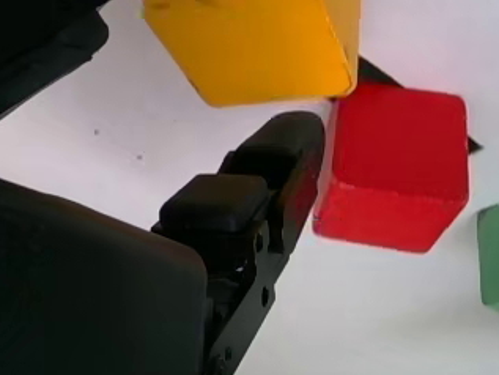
<question>Suppose the picture is shown in a mirror. Does the red block seen at [399, 185] then appear on the left?</question>
<answer>Yes.</answer>
<question>If you ran np.fliplr on the photo, which side would the red block seen at [399, 185] appear on, right or left?</question>
<answer>Left.</answer>
<question>Suppose the gripper picks items starting from the bottom of the frame and working up. Which of the red block seen at [399, 185] or the yellow block seen at [258, 19] does it pick second?</question>
<answer>The yellow block.</answer>
